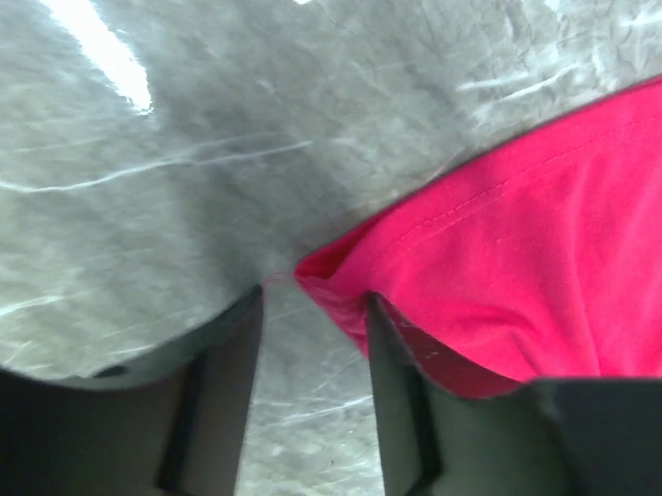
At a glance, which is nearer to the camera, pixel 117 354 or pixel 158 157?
pixel 158 157

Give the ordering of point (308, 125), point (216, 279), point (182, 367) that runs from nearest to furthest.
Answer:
point (182, 367), point (308, 125), point (216, 279)

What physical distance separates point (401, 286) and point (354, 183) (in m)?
0.05

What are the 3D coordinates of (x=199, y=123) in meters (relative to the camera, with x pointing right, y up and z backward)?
(-0.038, 0.037, -0.116)

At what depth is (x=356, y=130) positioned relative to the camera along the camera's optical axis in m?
0.13

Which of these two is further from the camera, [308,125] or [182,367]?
[308,125]

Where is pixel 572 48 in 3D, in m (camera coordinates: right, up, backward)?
(0.077, 0.064, -0.126)

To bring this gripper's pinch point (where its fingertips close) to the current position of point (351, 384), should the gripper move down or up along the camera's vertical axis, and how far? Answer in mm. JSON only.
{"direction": "down", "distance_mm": 45}

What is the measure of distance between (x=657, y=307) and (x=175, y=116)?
229 mm

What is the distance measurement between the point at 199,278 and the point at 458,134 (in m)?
0.10

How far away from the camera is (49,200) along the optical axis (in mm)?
119

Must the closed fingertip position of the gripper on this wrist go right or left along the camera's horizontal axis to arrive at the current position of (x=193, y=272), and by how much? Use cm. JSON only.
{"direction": "left", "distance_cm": 4.1}

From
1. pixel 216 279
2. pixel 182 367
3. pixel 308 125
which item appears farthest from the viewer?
pixel 216 279

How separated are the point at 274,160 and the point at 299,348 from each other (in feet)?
0.27

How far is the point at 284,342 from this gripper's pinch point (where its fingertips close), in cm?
2.9

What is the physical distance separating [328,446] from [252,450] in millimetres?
39

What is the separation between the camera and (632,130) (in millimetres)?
143

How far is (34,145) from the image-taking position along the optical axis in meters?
0.11

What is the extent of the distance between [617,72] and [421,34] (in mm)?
72

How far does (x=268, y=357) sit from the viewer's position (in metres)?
0.17

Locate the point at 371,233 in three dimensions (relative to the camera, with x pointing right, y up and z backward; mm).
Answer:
(15, 6, -143)

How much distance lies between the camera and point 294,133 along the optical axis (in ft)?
0.40

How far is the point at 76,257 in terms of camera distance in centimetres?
13.0

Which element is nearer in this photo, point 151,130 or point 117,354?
point 151,130

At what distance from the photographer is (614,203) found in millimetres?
158

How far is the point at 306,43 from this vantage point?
111mm

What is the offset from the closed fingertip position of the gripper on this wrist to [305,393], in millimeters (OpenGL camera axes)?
(-5, -48, -36)
